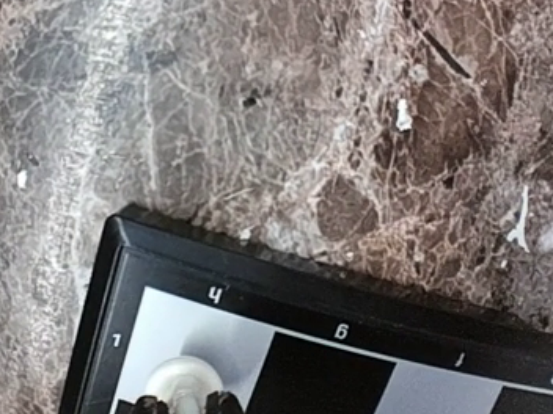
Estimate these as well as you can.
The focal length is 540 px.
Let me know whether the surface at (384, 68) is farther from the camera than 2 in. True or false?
true
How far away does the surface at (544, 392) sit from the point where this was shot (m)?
approx. 0.131 m
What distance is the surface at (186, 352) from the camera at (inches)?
approx. 5.0 in
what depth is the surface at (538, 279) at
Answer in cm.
approx. 14.4 cm
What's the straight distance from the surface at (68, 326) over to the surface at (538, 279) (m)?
approx. 0.135 m
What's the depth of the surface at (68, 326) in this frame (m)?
approx. 0.144 m
